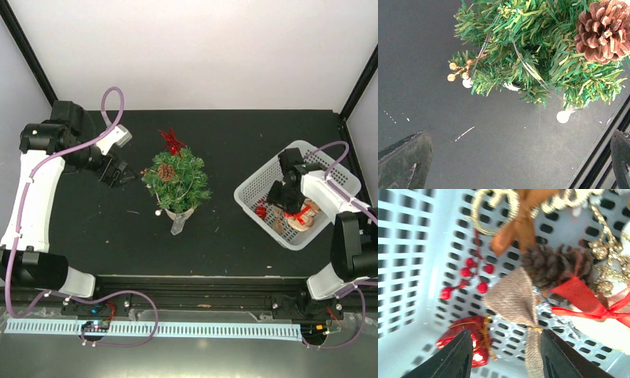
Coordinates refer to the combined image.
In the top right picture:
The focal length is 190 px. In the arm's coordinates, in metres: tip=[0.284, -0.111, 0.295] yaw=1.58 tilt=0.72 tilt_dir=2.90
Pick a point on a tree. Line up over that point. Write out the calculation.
Tree: pixel (545, 40)
Spot straight below the gripper: (491, 129)
Gap right in the image ≈ 0.043 m
Gap up in the image ≈ 0.098 m
Image right, in the arm's axes = (cos(yaw), sin(yaw)) = (cos(1.58), sin(1.58)) = (-0.009, 1.000)
Image up, in the arm's axes = (-sin(yaw), cos(yaw)) = (-1.000, -0.009)
Move = gap right * image right + gap up * image up = 0.043 * (-0.009, 1.000) + 0.098 * (-1.000, -0.009) = (-0.098, 0.042) m
Goal = tip + move = (0.284, -0.111) + (-0.098, 0.042) = (0.186, -0.069) m
Distance to move = sqrt((-0.098)^2 + 0.042^2) = 0.107 m
Lined up before the move (within 0.02 m)? 0.107 >= 0.02, so no
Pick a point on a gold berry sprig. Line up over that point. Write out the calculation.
Gold berry sprig: pixel (459, 71)
Spot straight below the gripper: (491, 129)
Gap right in the image ≈ -0.047 m
Gap up in the image ≈ 0.068 m
Image right, in the arm's axes = (cos(yaw), sin(yaw)) = (cos(1.58), sin(1.58)) = (-0.009, 1.000)
Image up, in the arm's axes = (-sin(yaw), cos(yaw)) = (-1.000, -0.009)
Move = gap right * image right + gap up * image up = -0.047 * (-0.009, 1.000) + 0.068 * (-1.000, -0.009) = (-0.068, -0.048) m
Goal = tip + move = (0.284, -0.111) + (-0.068, -0.048) = (0.216, -0.159) m
Distance to move = sqrt((-0.068)^2 + (-0.048)^2) = 0.083 m
Lined up before the move (within 0.02 m)? 0.083 >= 0.02, so no
